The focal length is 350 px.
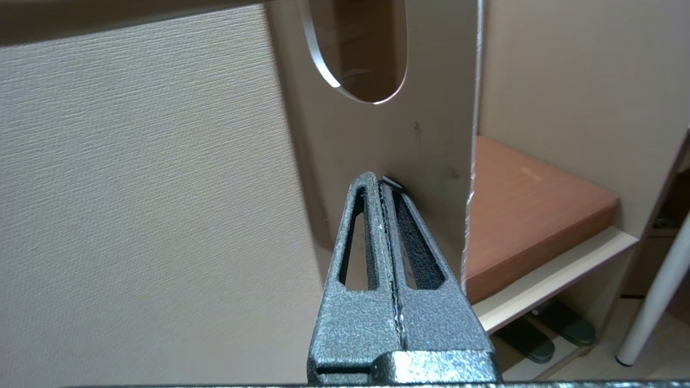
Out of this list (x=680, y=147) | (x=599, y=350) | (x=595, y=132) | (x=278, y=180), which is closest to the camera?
(x=278, y=180)

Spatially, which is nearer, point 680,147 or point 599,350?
point 680,147

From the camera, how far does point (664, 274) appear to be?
780mm

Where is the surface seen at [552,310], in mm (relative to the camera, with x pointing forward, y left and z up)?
(1012, -606, -326)

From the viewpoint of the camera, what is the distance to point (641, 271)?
106.1 centimetres

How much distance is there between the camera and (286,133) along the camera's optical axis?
193 mm

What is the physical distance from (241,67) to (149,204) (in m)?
0.083

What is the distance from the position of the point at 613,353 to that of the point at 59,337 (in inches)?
50.86

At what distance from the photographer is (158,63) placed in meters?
0.154

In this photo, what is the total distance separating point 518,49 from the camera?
0.883m

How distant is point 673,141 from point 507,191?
0.306 meters

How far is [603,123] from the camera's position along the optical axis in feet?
2.502

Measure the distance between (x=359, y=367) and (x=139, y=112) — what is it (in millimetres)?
149

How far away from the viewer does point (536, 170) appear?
88.3cm

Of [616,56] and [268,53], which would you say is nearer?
[268,53]

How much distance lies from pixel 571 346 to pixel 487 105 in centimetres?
71.7

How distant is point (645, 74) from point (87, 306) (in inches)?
35.56

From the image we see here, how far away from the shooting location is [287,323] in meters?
0.258

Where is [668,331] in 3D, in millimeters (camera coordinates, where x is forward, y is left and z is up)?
(1030, -962, -394)

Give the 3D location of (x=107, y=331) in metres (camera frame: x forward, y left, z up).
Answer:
(0.195, 0.132, -0.075)

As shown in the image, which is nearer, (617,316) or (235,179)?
(235,179)

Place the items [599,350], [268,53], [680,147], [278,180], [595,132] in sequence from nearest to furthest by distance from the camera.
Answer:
[268,53]
[278,180]
[680,147]
[595,132]
[599,350]

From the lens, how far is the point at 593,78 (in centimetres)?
74.8
